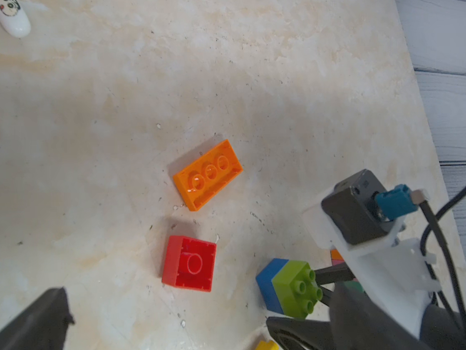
Approach-axis distance from fingertips to the long blue lego brick at (268, 273), please. Measure in inches. Tell me briefly.
Answer: 4.3 inches.
To grab the long blue lego brick at (268, 273), do I steer left or right? Tell me briefly.
Answer: From what I can see, right.
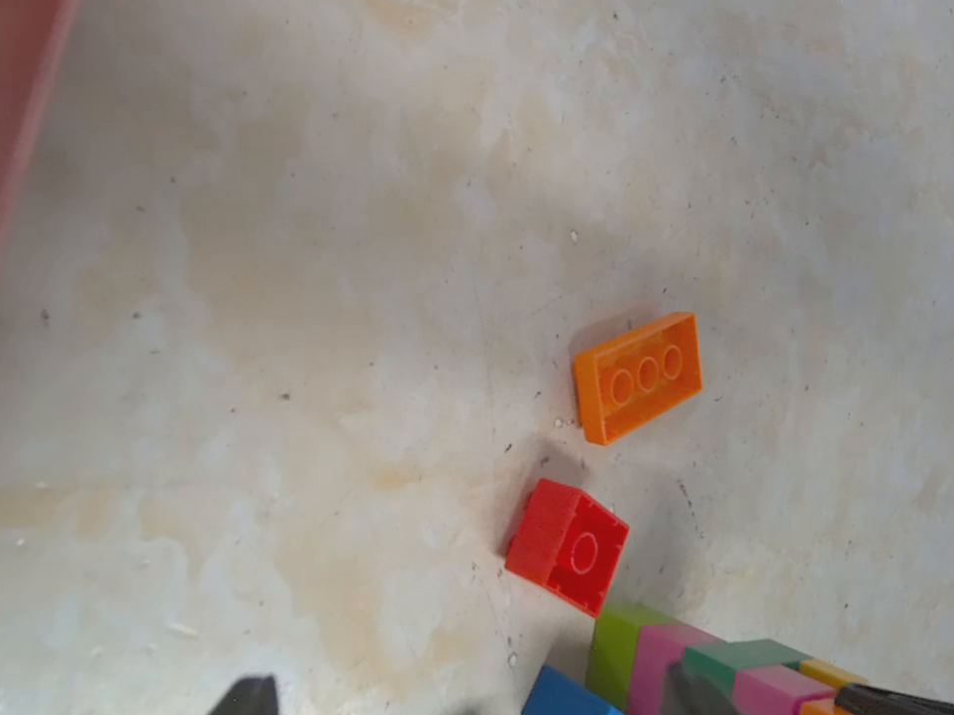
Approach-axis distance from fingertips to the orange top brick at (640, 373), please. Measure in inches. Tell me briefly.
Answer: 6.3 inches.
To grab the orange top brick at (640, 373), do I steer left or right? Tell me briefly.
Answer: From what I can see, right.
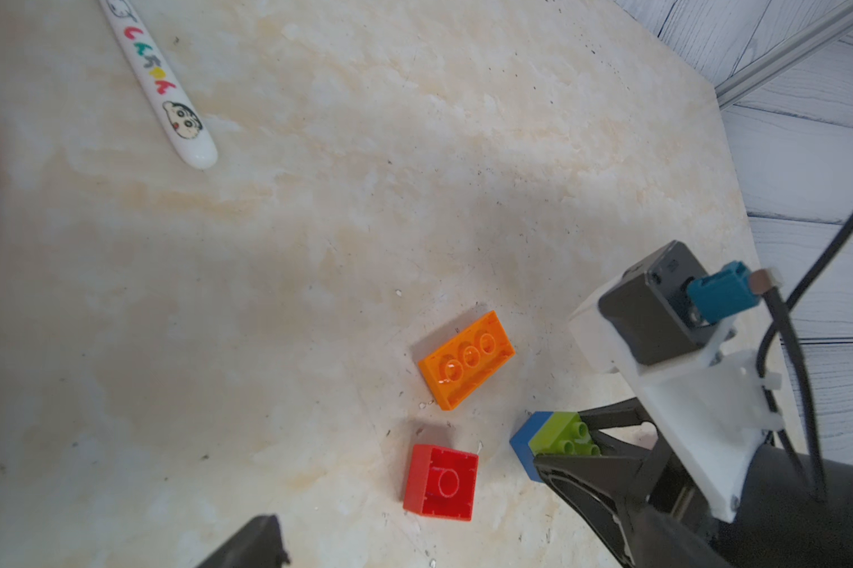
Approach-axis distance from fingertips to the orange long brick, please. Measure in inches. Tell me briefly.
Answer: 5.3 inches.
To grab the orange long brick, do I steer left or right? Tell me briefly.
Answer: From what I can see, right.
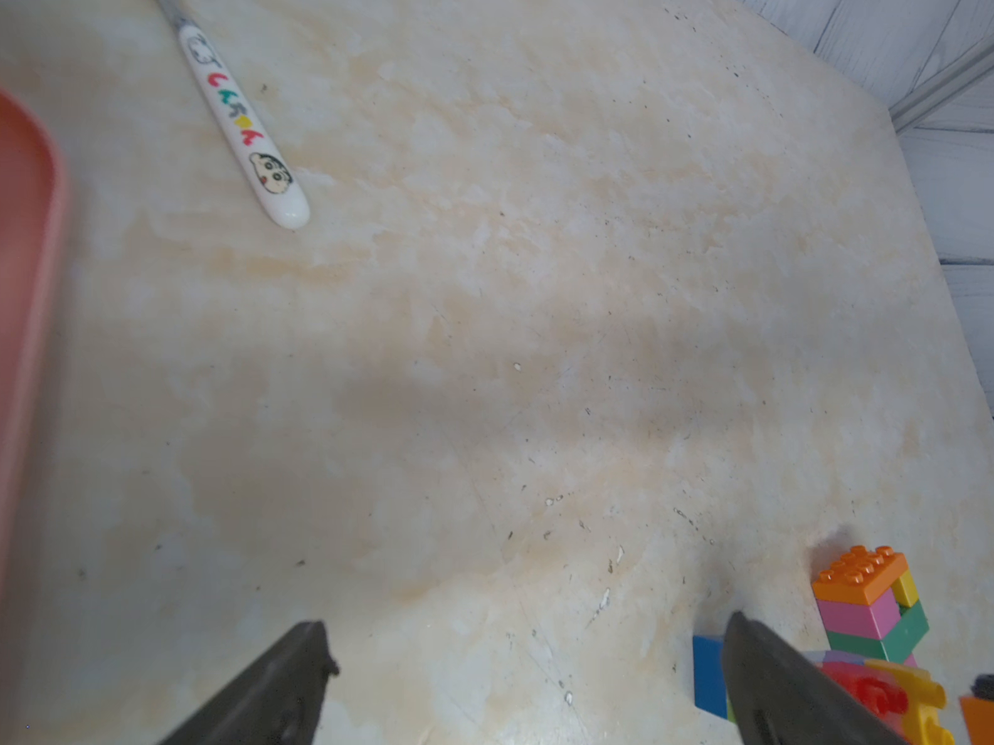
Approach-axis distance from fingertips to the long orange lego brick at (863, 572), please. Measure in inches. Tell me briefly.
Answer: 5.1 inches.
To grab the long orange lego brick at (863, 572), do I steer left or right? Tell me briefly.
Answer: From what I can see, right.
